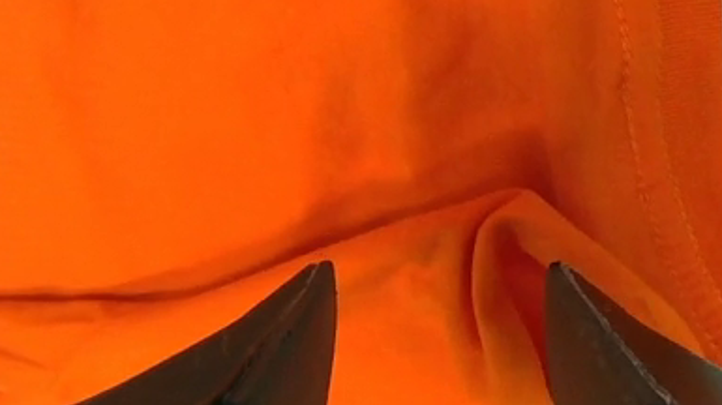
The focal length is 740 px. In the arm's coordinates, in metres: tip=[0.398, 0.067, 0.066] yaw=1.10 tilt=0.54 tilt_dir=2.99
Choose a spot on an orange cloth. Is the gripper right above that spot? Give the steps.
Orange cloth: at (207, 12)
Where the gripper would land: (471, 198)
Offset right in the picture ≈ -0.070 m
Offset up in the picture ≈ 0.045 m
Picture right, in the arm's axes = (cos(yaw), sin(yaw)) = (cos(1.10), sin(1.10)) = (0.454, 0.891)
Picture up, in the arm's axes = (-sin(yaw), cos(yaw)) = (-0.891, 0.454)
Move = offset right × picture right + offset up × picture up = -0.070 × (0.454, 0.891) + 0.045 × (-0.891, 0.454) = (-0.072, -0.042) m
Goal = tip + move = (0.398, 0.067) + (-0.072, -0.042) = (0.326, 0.025) m
Distance to move = √((-0.072)² + (-0.042)²) = 0.083 m
Lined up (within 0.02 m)? 0.083 ≥ 0.02, so no
